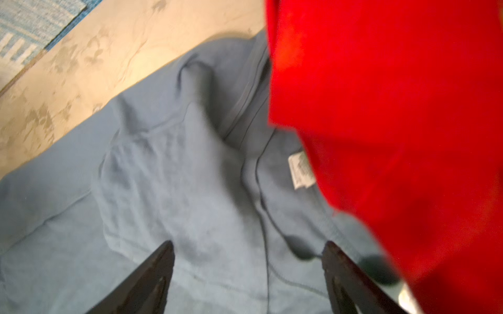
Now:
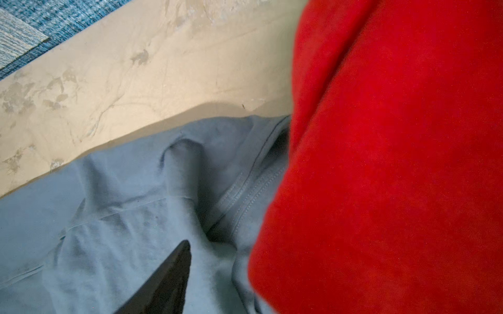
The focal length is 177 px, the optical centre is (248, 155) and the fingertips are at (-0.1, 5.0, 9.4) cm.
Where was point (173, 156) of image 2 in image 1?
[187, 74]
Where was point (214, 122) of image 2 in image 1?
[223, 42]
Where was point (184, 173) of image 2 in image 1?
[198, 89]
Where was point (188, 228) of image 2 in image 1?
[205, 134]
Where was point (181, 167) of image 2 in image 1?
[195, 81]
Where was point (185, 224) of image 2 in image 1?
[202, 131]
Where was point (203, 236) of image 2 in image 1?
[218, 139]
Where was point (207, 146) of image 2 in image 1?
[217, 69]
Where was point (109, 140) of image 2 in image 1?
[137, 81]
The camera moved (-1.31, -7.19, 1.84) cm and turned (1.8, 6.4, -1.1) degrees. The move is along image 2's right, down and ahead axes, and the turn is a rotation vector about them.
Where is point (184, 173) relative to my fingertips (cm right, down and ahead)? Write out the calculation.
Match in image 1: (198, 89)
Lens distortion: small
Without the rotation = (198, 89) rotated by (-1.8, -6.4, 1.1) degrees = (178, 92)
Shift in y = 92 - 173 = -81 px
Pixels from centre = 92 - 155 = -63 px
Depth = (focal length * move down - pixels from centre * move ahead) / shift = (177 * (-7.19) - (-63) * 1.84) / (-81) = (-1272.63 - (-115.92)) / (-81) = -1156.71 / (-81) = 14.3 cm
Right of the camera = (x - centre x) * depth / focal length = (184 - 248) * 14.3 / 177 = -5.2 cm
Down from the camera = (y - centre y) * depth / focal length = (173 - 155) * 14.3 / 177 = 1.5 cm
Offset = (right, down, depth) - fingertips = (-5.2, 1.5, 14.3) - (-0.1, 5.0, 9.4) = (-5.1, -3.5, 4.9) cm
Between the fingers? no
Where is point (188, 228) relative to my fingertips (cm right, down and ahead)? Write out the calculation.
Match in image 1: (205, 134)
Lens distortion: small
Without the rotation = (205, 134) rotated by (-1.8, -6.4, 1.1) degrees = (184, 138)
Shift in y = 138 - 228 = -90 px
Pixels from centre = 138 - 155 = -17 px
Depth = (focal length * move down - pixels from centre * move ahead) / shift = (177 * (-7.19) - (-17) * 1.84) / (-90) = (-1272.63 - (-31.28)) / (-90) = -1241.35 / (-90) = 13.8 cm
Right of the camera ~ -4.6 cm
Down from the camera ~ 5.3 cm
Offset = (right, down, depth) - fingertips = (-4.6, 5.3, 13.8) - (-0.1, 5.0, 9.4) = (-4.5, 0.3, 4.4) cm
Between the fingers? no
